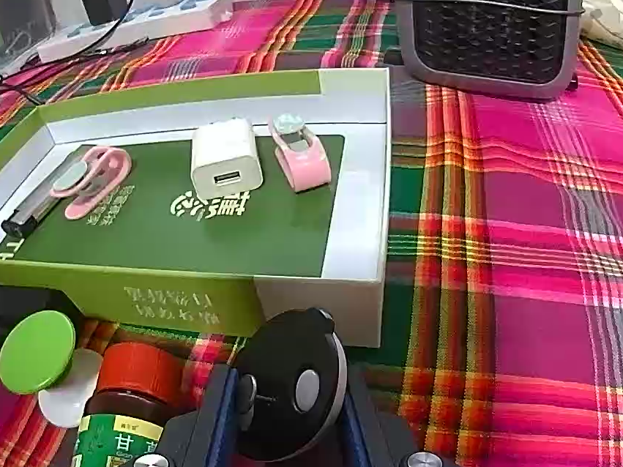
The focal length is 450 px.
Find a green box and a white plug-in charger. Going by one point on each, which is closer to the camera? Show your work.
Green box: at (330, 288), depth ≈ 13.0 cm
White plug-in charger: at (225, 162), depth ≈ 20.4 cm
Depths: 13.0 < 20.4
Closer: green box
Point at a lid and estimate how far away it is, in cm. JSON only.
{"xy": [139, 367], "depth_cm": 12.9}
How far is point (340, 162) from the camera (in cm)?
22.1
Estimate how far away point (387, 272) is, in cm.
17.1
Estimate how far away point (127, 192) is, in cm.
23.5
